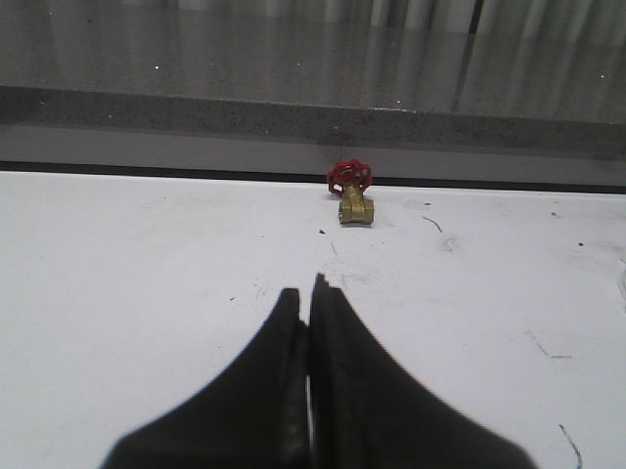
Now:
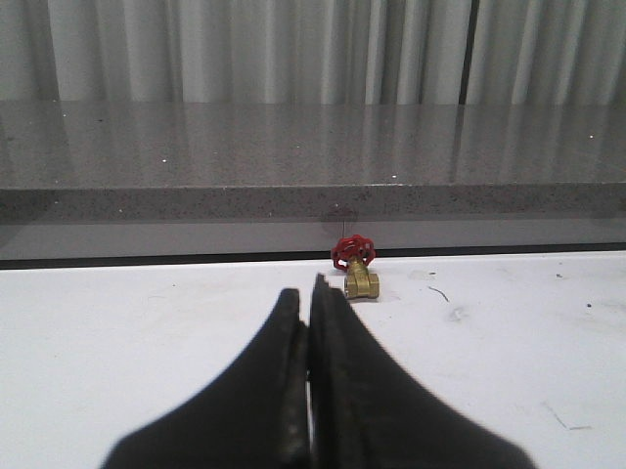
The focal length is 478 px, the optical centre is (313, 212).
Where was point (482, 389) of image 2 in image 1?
[469, 315]
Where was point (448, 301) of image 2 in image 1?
[441, 231]
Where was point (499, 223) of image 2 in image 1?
[500, 157]
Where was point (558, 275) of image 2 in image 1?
[554, 213]
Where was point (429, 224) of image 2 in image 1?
[429, 154]
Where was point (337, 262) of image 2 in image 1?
[333, 186]
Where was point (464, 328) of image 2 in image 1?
[455, 258]
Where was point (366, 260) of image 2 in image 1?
[362, 186]
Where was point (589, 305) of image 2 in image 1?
[581, 244]
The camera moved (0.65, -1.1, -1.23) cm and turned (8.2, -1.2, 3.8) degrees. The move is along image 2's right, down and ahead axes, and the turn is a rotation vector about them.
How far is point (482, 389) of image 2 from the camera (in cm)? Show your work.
Same point in image 1: (469, 315)
Lens distortion: small
With the camera's turn undone = (469, 315) rotated by (-8.2, 1.2, -3.8) degrees = (496, 379)
Shift in x = 496 - 482 = 14 px
Pixels from centre = 496 - 313 = 183 px
Depth = (focal length · move right - pixels from centre · move ahead) / shift = (478 · 0.65 - 183 · (-1.23)) / 14 = (310.7 - (-225.09)) / 14 = 535.79 / 14 = 38.3 cm
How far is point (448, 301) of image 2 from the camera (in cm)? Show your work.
Same point in image 1: (441, 231)
Lens distortion: small
With the camera's turn undone = (441, 231) rotated by (-8.2, 1.2, -3.8) degrees = (457, 292)
Shift in x = 457 - 448 = 9 px, too small to triangulate
Estimated depth ≈ 50.5 cm
